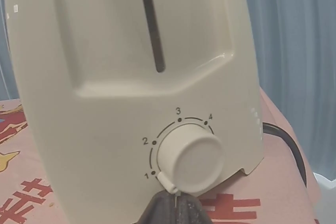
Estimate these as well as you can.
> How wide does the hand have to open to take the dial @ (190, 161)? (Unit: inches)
1 inch.
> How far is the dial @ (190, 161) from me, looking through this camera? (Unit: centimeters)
8 centimeters.
